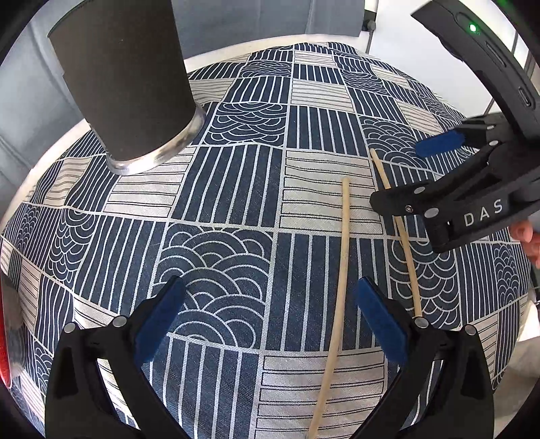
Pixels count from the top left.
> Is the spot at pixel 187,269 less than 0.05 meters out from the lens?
no
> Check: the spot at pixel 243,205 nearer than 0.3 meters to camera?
yes
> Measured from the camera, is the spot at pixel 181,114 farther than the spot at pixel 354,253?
yes
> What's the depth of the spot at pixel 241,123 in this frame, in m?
The camera is 0.178 meters from the spot at pixel 241,123.
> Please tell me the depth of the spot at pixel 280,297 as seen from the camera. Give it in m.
I'd say 0.110 meters.
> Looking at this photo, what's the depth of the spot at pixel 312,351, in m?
Roughly 0.095 meters.
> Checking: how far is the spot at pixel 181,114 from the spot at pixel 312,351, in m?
Close to 0.202 meters.
